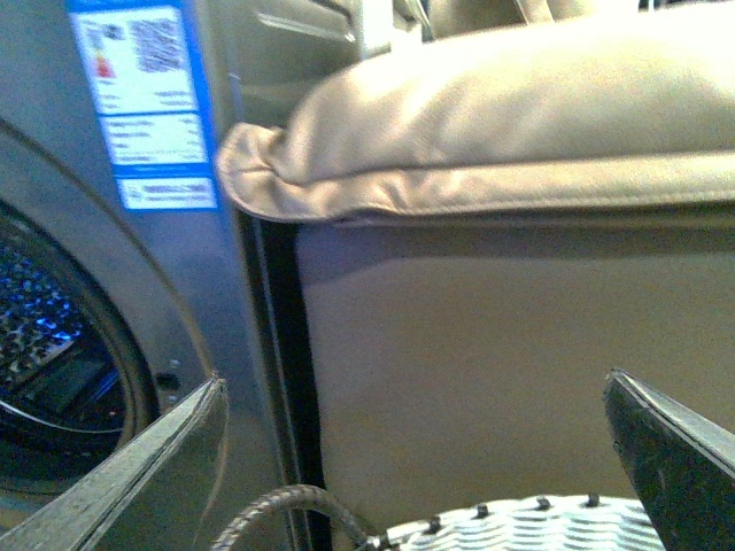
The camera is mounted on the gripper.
depth to the machine at (149, 277): 0.323m.
point (124, 198) depth: 0.293m.
proximity winner the pale cushion at (516, 105) vs the beige cushioned seat at (459, 346): The pale cushion.
the basket handle at (275, 505) vs point (379, 261) closest: The basket handle at (275, 505).
point (99, 101) depth value: 0.265m.
